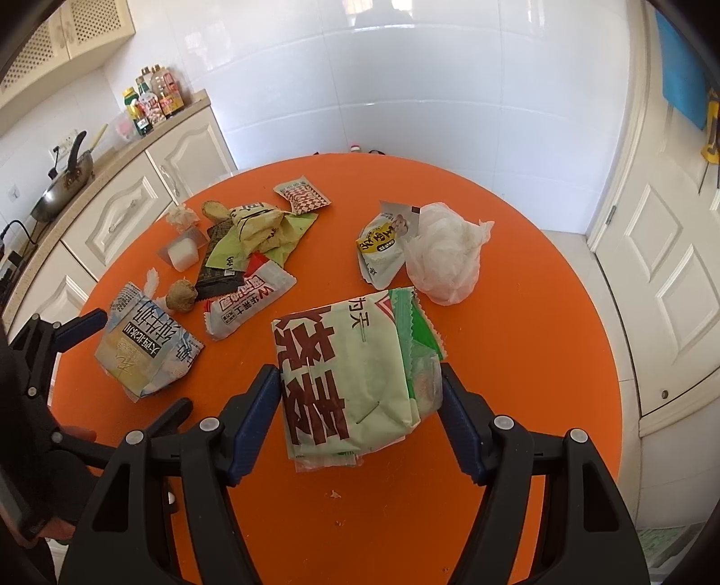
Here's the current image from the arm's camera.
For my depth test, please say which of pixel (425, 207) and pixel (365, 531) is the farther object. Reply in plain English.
The farther one is pixel (425, 207).

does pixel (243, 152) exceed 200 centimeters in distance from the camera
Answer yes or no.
no

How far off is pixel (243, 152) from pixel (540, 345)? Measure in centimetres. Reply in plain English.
The distance is about 125.2 centimeters.

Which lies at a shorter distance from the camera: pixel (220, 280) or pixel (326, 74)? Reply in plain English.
Pixel (220, 280) is in front.

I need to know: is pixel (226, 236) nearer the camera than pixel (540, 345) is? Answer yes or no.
no

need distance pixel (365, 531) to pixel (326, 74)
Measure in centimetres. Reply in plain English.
That's roughly 109.3 centimeters.

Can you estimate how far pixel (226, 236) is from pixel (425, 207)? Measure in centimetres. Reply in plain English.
Approximately 16.9 centimeters.

